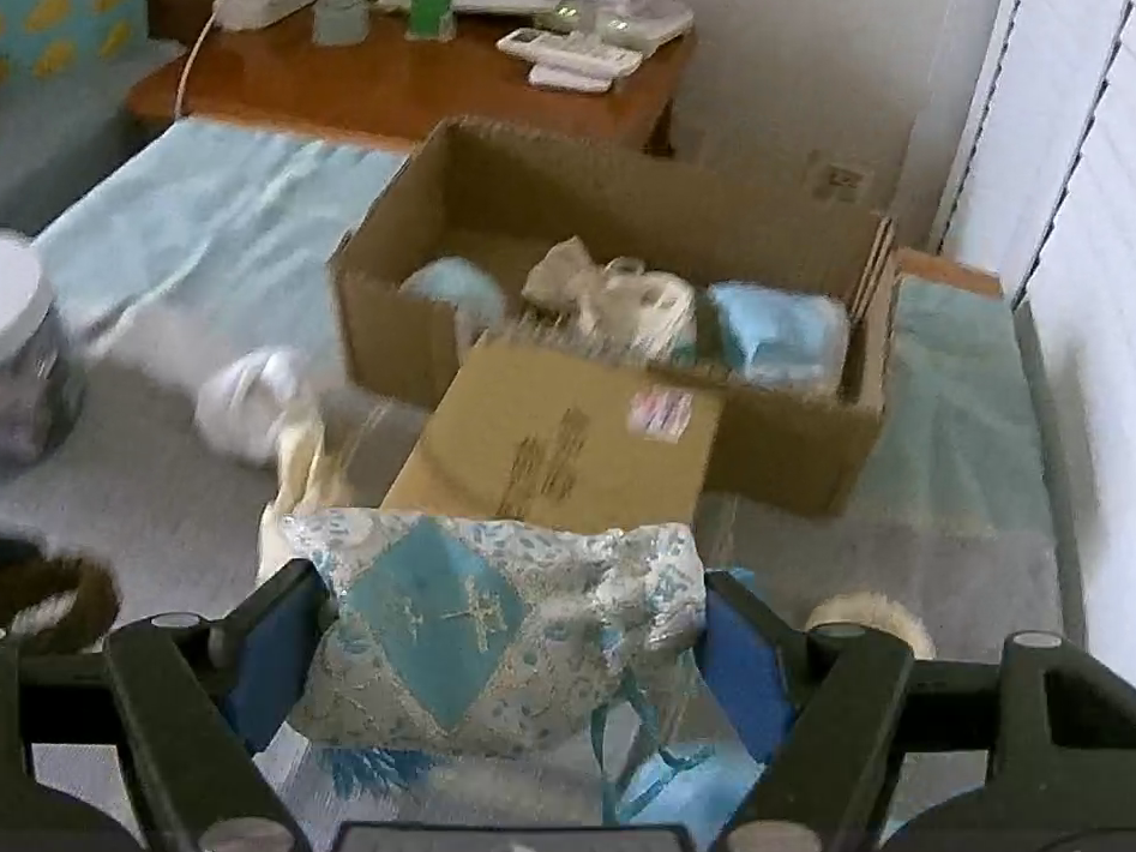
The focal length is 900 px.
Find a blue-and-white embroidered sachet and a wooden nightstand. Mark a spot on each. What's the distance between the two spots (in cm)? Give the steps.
Blue-and-white embroidered sachet: pixel (473, 640), depth: about 12.3 cm
Wooden nightstand: pixel (379, 93), depth: about 75.9 cm
Offset in the image plane: about 30.9 cm
Depth offset = 75.9 - 12.3 = 63.6 cm
Total distance = sqrt(offset in the image plane^2 + depth offset^2) = sqrt(30.9^2 + 63.6^2) = 70.7 cm
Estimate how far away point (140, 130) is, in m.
0.813
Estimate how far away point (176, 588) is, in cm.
30.9
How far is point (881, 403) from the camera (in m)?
0.306
